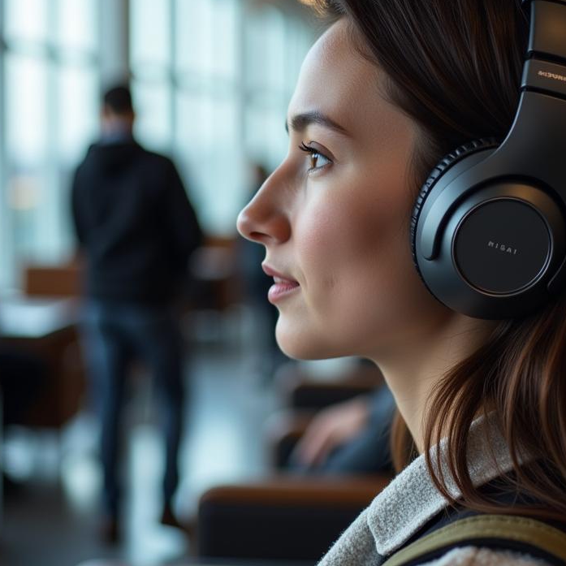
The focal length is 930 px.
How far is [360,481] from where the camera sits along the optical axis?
1.91 metres

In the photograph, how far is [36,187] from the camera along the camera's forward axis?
6257 millimetres

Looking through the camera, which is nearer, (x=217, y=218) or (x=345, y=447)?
(x=345, y=447)

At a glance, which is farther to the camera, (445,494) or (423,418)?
(423,418)

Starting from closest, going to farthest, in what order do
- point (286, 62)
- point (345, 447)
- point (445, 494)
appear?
1. point (445, 494)
2. point (345, 447)
3. point (286, 62)

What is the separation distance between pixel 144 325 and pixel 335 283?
272 centimetres

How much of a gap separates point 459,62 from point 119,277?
109 inches

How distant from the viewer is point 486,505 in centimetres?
59

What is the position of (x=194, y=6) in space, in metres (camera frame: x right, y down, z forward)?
(-0.86, -2.69, 8.99)

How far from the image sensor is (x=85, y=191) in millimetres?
3472

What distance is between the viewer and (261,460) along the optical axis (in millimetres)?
4364

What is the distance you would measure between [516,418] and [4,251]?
5498mm

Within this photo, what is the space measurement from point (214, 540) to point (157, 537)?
1598 mm

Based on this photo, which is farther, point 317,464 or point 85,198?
point 85,198

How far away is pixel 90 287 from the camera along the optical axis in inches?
136

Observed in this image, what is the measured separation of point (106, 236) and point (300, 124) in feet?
8.84

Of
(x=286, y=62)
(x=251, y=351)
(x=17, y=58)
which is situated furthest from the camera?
(x=286, y=62)

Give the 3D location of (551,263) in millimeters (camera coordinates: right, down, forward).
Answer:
(191, -14, 658)

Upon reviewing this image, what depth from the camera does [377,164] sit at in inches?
28.9

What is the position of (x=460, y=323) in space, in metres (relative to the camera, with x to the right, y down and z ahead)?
(0.14, 0.03, 0.76)

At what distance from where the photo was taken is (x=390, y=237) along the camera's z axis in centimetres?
74

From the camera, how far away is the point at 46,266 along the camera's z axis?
194 inches

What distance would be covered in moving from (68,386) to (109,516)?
104 cm
